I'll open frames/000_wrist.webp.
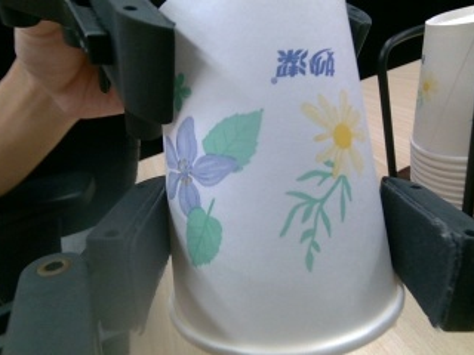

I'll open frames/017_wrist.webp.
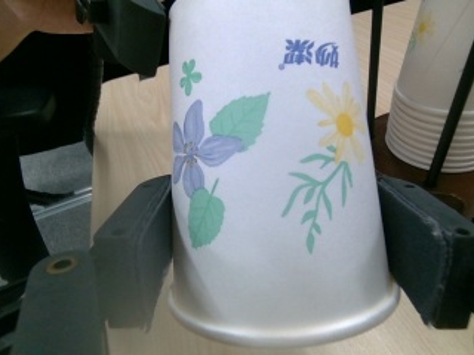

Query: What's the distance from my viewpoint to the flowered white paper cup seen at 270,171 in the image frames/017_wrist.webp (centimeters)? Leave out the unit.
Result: 6.1
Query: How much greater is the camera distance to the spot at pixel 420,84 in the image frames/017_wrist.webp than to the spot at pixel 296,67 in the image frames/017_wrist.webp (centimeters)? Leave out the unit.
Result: 13.0
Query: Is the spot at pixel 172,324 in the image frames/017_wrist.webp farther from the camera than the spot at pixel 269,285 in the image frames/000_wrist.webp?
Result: yes
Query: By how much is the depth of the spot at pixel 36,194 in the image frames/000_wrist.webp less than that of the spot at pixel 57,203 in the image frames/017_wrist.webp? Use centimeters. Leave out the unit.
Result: 81.7
